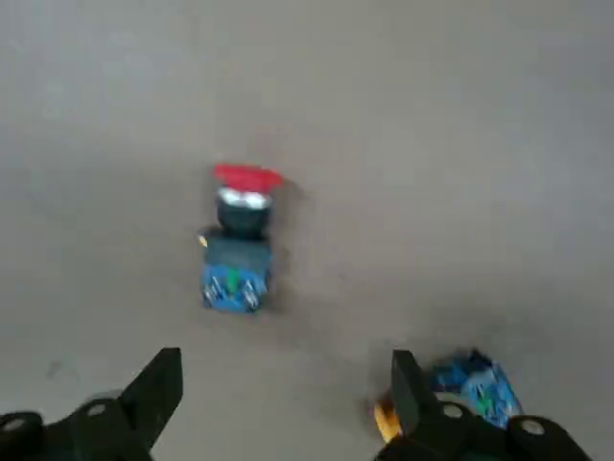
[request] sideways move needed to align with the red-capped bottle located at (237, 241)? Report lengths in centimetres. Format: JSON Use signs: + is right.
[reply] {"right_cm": -3.2}
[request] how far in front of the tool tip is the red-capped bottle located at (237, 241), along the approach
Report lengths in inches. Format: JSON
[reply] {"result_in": 2.1}
